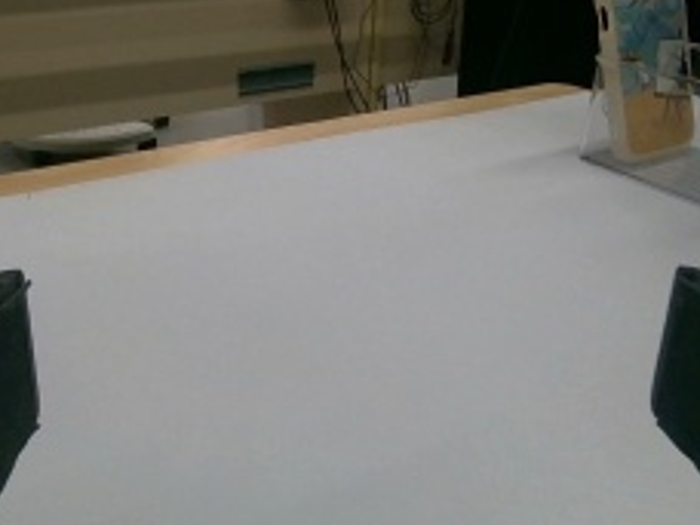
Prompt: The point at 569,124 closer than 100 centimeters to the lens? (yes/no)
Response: Yes.

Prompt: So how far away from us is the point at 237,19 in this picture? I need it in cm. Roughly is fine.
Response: 151 centimeters.

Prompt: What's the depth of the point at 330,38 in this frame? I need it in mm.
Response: 1667 millimeters.

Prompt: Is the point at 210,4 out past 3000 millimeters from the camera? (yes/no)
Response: No.

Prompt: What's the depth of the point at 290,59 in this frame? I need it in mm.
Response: 1635 millimeters.

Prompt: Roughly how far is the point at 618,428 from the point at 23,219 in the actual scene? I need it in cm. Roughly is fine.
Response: 33 centimeters.

